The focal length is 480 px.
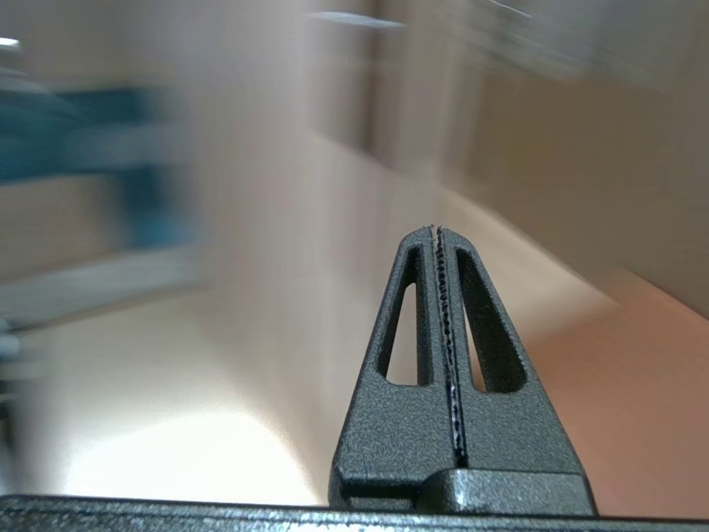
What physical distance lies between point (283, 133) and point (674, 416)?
0.592 metres

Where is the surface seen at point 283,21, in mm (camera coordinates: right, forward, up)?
(-66, 449, 228)

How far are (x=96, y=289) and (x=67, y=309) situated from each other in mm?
92

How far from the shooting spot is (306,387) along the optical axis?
2.529 ft

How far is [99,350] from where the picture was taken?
1.294 m

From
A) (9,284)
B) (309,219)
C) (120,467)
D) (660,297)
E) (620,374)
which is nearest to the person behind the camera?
(309,219)

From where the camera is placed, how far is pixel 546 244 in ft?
3.256

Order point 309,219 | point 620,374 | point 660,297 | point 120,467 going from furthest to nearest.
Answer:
point 120,467 > point 660,297 > point 620,374 > point 309,219

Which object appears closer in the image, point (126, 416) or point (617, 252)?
point (617, 252)

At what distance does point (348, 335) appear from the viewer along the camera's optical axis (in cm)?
55.2

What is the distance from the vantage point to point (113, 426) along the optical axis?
3.665 feet

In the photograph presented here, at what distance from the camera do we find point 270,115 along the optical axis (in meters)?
0.532

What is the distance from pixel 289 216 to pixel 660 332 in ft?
1.893

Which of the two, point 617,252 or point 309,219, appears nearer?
point 309,219

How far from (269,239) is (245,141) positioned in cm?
13.4

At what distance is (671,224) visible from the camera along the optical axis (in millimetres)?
747

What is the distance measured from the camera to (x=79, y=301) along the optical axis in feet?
4.637

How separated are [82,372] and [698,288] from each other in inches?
53.65

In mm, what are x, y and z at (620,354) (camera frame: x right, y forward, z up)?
(379, 655, -127)

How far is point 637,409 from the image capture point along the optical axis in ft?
1.917

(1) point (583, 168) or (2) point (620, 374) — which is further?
(1) point (583, 168)

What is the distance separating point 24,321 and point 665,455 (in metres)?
1.514

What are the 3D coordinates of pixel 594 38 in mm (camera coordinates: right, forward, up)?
(395, 759, 377)
